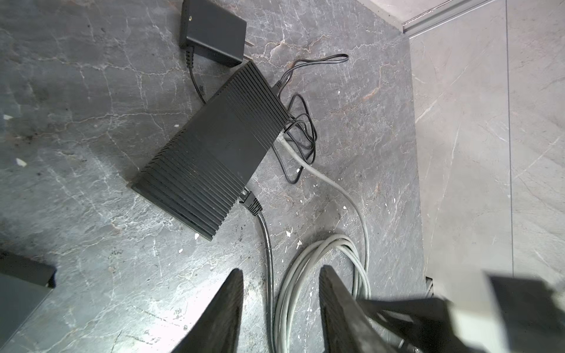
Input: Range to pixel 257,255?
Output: Approximately 0.218 metres.
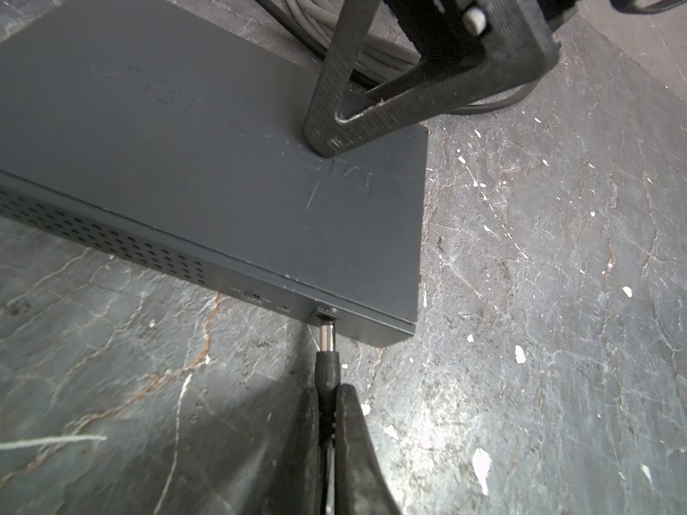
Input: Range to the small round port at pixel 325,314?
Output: Approximately 0.098 metres.
